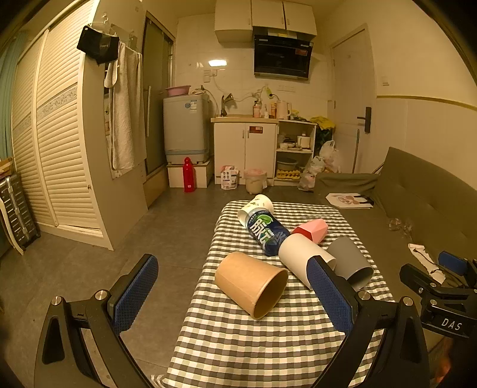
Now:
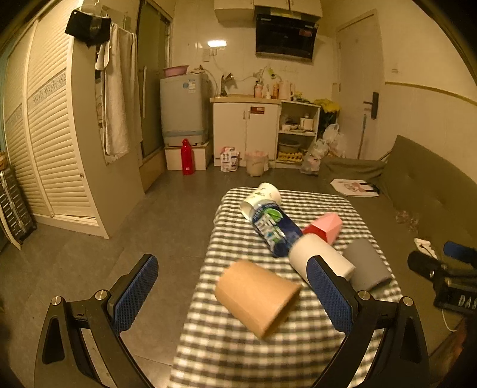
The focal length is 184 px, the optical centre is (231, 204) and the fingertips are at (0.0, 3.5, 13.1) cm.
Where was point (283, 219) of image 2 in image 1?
[273, 222]
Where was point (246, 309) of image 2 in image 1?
[240, 288]
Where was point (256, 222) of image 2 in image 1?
[250, 226]
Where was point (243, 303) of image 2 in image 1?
[238, 284]
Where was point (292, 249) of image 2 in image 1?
[280, 246]
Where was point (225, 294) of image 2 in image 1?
[223, 277]
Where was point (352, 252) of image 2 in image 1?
[335, 248]
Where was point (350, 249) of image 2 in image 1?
[333, 246]
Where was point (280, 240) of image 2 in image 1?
[270, 240]
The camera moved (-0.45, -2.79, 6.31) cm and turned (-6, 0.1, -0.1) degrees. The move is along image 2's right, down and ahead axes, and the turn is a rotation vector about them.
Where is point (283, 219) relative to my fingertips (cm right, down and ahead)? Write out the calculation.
Match in image 1: (273, 222)
Lens distortion: small
Without the rotation = (273, 222) rotated by (6, -0.1, 0.1) degrees = (272, 203)
Parallax in y = 203 - 219 = -16 px
Pixels from centre = 203 - 204 = -1 px
Depth = (focal length * move down - pixels from centre * move ahead) / parallax = (184 * (-2.79) - (-1) * 6.31) / (-16) = (-513.36 - (-6.31)) / (-16) = -507.05 / (-16) = 31.7 cm
Right of the camera ~ 9.2 cm
Down from the camera ~ 2.7 cm
From the fingertips = (right, down, depth) - fingertips = (9.2, 2.7, 31.7) - (0.0, 3.5, 13.1) = (9.2, -0.8, 18.6) cm
If I closed now, would that point be between the fingertips? no
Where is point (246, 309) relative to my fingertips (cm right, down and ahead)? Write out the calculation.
Match in image 1: (240, 288)
Lens distortion: too large to triangulate
Depth by eye ~ 17.9 cm
Right of the camera ~ 1.6 cm
Down from the camera ~ 11.6 cm
From the fingertips = (right, down, depth) - fingertips = (1.6, 11.6, 17.9) - (0.0, 3.5, 13.1) = (1.6, 8.1, 4.8) cm
If I closed now, would that point be between the fingertips? no
